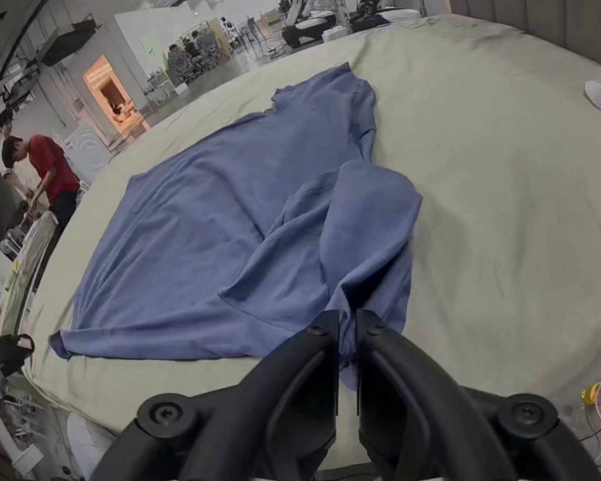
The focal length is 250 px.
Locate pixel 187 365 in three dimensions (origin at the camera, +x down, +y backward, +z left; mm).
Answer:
(116, -203, 108)

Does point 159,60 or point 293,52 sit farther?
point 159,60

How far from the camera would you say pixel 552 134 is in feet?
0.55

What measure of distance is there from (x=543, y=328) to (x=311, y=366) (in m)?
0.16

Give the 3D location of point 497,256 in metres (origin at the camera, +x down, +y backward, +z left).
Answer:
(0.017, -0.148, -0.147)

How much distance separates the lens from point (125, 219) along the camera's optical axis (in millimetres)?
433

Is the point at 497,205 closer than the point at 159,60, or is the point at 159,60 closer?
the point at 497,205

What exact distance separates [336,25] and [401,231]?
4223 millimetres

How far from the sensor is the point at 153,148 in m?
0.71

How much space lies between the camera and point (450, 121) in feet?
0.82

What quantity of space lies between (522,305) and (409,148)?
20.4 centimetres

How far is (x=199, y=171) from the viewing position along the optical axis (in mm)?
394

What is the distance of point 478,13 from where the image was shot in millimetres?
468

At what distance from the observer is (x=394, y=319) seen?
0.16 metres

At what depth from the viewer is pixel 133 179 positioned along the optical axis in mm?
568

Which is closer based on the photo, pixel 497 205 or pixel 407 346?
pixel 407 346

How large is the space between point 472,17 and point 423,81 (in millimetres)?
735

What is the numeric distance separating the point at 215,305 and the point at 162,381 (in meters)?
0.11

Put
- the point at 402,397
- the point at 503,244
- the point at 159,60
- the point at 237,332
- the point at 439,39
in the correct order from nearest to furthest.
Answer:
the point at 402,397 < the point at 503,244 < the point at 237,332 < the point at 439,39 < the point at 159,60

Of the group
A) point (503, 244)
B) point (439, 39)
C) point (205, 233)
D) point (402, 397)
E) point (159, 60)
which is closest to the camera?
point (402, 397)

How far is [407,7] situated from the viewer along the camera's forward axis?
2238 mm

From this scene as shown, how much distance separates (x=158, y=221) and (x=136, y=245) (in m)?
0.06

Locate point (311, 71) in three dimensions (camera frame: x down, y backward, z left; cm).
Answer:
(-42.9, -54.2, -1.4)
